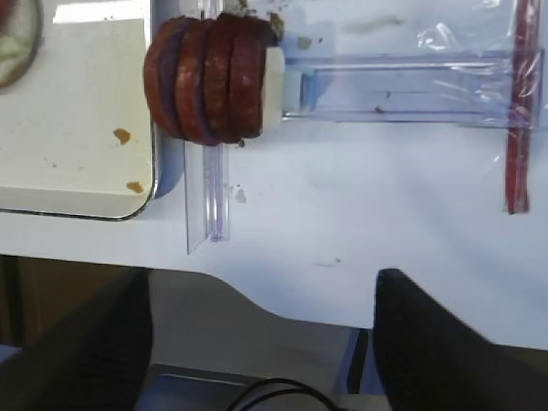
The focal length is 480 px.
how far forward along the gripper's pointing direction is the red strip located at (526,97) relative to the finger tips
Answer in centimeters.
14 centimeters.

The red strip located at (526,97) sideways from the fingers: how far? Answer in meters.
0.13 meters to the right.

